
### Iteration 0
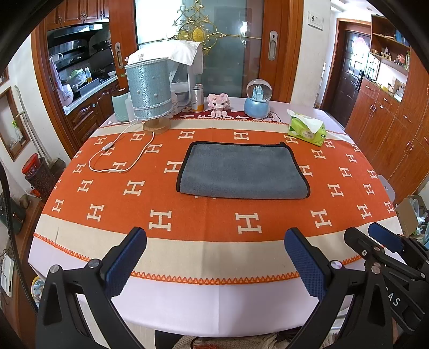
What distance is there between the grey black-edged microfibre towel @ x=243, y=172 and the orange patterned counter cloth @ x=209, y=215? 13.3 cm

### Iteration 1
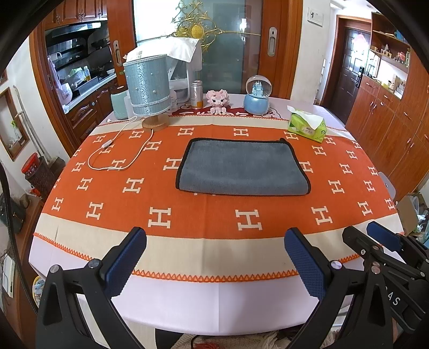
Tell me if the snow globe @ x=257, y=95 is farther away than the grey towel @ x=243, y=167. yes
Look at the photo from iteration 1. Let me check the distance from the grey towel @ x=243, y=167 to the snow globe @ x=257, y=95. 34.1 cm
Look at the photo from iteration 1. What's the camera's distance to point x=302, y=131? 48.1 cm
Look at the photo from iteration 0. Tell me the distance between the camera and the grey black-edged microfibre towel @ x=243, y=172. 38.5 cm
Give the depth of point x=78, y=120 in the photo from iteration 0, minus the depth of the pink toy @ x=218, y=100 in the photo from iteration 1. 49.8 cm
